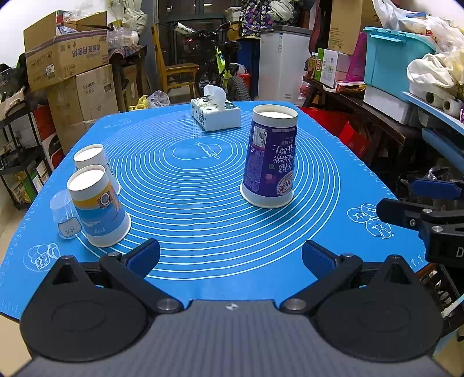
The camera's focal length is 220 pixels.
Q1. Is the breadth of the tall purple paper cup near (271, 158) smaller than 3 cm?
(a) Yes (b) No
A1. (b)

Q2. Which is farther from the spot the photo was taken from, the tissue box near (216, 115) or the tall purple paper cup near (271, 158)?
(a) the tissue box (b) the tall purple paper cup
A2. (a)

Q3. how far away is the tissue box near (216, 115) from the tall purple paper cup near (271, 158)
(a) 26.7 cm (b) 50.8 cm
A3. (a)

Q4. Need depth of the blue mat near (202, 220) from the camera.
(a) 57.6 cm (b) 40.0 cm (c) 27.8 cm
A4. (c)

